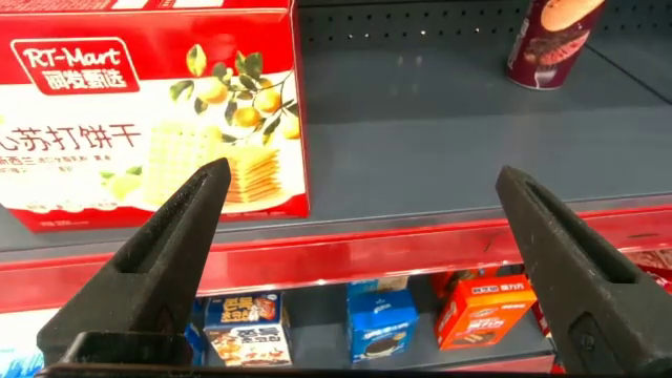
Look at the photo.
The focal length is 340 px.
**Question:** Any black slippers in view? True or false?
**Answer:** False.

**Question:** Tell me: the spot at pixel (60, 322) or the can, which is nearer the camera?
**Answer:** spot at pixel (60, 322)

